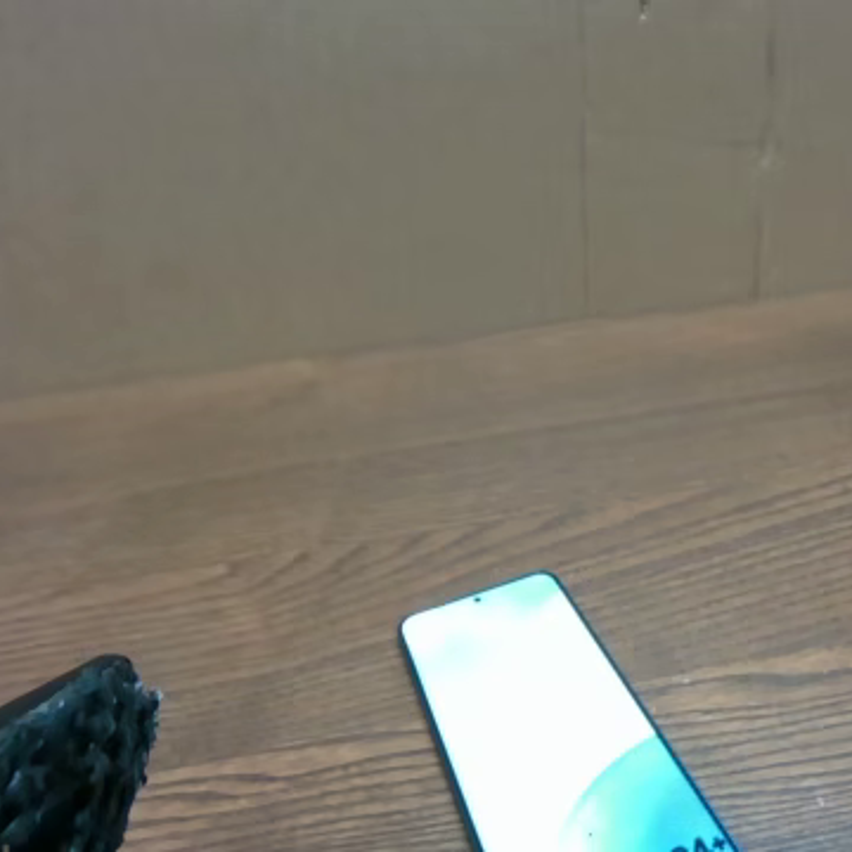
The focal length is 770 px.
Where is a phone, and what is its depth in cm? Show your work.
Location: (564, 770)
Edges: (449, 777), (643, 707)
Size in pixels = √((643 - 449)² + (777 - 707)²) = 206 px
Actual size ≈ 7.5 cm
Distance = focal length · actual size / size in pixels = 770 · 7.5 / 206 = 28.0 cm
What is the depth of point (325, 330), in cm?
61.0
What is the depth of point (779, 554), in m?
0.369
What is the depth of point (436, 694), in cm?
30.1
